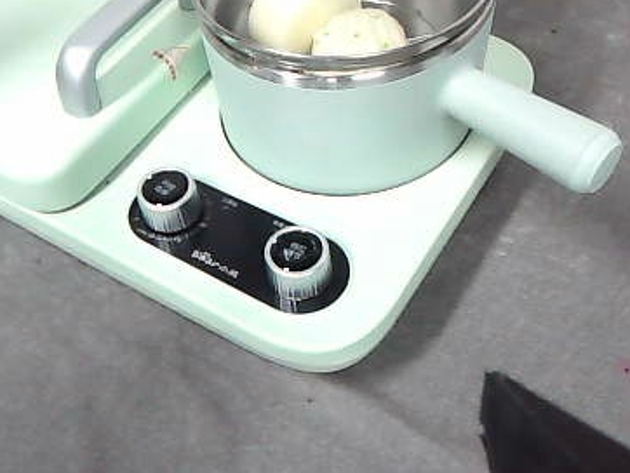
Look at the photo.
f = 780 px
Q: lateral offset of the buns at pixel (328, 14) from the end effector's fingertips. Right by 5.2 centimetres
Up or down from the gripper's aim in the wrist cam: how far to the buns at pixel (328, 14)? Up by 1.8 centimetres
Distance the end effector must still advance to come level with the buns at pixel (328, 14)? 33.5 centimetres
